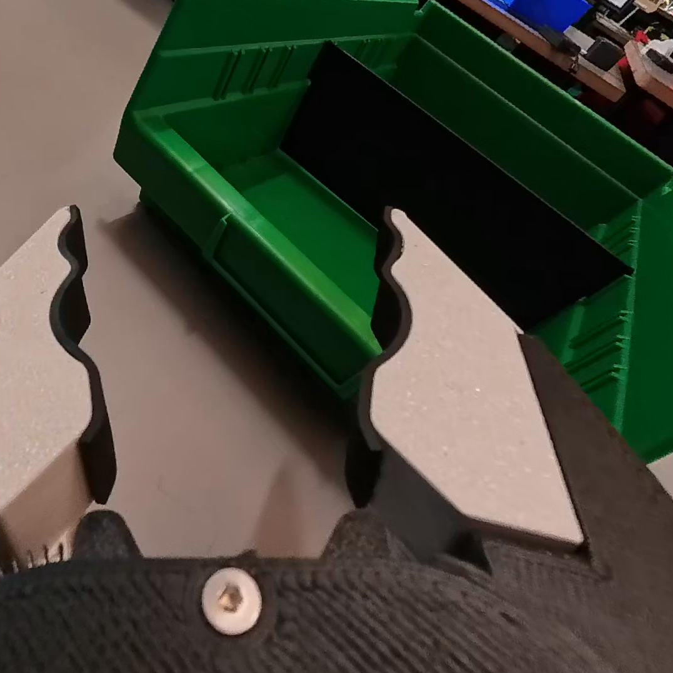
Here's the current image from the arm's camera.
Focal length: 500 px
I want to know how far point (64, 185) is from the camera.
=> approximately 0.206 m
Camera-to-point (296, 84) range?
=> approximately 0.271 m
I'd like the distance from the camera to point (379, 102).
=> approximately 0.276 m
which is deeper point (9, 556) or point (385, 342)
=> point (385, 342)
From where this photo was taken, how far away is point (663, 479)?
=> approximately 0.342 m
Estimate how far from the lens point (252, 219) is.
=> approximately 0.184 m
Based on this photo, what's the distance between point (385, 342) and point (9, 556)?
=> approximately 0.075 m
Compute the norm of the vector from point (296, 84) to point (663, 479).
=> approximately 0.301 m
